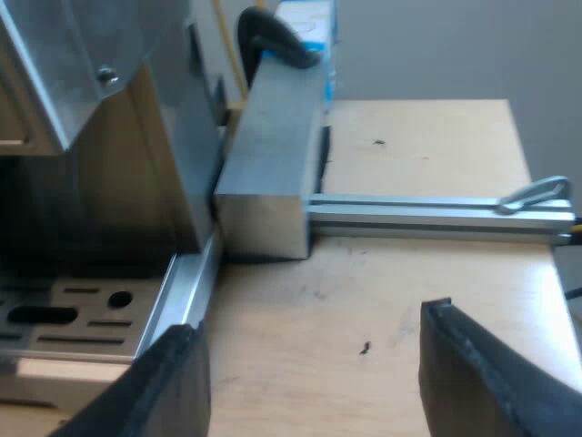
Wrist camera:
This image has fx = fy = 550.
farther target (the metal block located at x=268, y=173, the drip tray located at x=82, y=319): the metal block
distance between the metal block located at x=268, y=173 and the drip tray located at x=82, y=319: 7.7 inches
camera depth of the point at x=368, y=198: 21.3 inches
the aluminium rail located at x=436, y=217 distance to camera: 20.3 inches
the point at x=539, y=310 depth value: 18.3 inches
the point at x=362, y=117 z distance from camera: 28.0 inches
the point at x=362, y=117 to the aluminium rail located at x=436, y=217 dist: 9.4 inches
